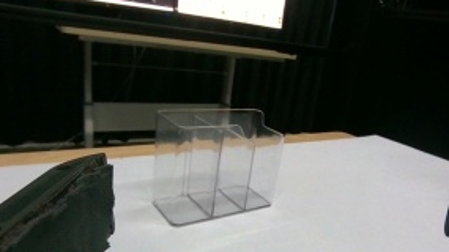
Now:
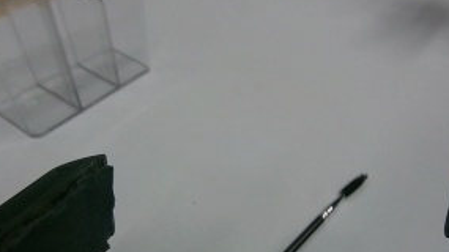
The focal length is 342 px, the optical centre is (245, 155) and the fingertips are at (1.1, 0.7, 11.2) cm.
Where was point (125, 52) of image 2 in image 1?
[255, 191]
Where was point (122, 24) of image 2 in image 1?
[261, 169]
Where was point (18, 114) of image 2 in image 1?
[167, 208]
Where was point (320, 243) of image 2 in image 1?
out of view
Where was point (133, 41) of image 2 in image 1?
[263, 185]
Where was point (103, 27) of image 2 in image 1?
[247, 172]
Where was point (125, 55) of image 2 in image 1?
[254, 192]
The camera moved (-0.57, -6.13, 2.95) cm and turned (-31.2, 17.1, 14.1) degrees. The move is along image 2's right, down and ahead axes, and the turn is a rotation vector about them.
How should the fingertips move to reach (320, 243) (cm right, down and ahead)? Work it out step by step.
In image 1: out of view, so can't triangulate
Depth: about 22.4 cm
Right of the camera = (x - centre x) * depth / focal length = (320 - 245) * 22.4 / 342 = 4.9 cm
Down from the camera = (y - centre y) * depth / focal length = (243 - 155) * 22.4 / 342 = 5.8 cm
Offset = (right, down, depth) - fingertips = (4.9, 5.8, 22.4) - (1.1, 0.7, 11.2) = (3.8, 5.1, 11.2) cm
Between the fingers? no
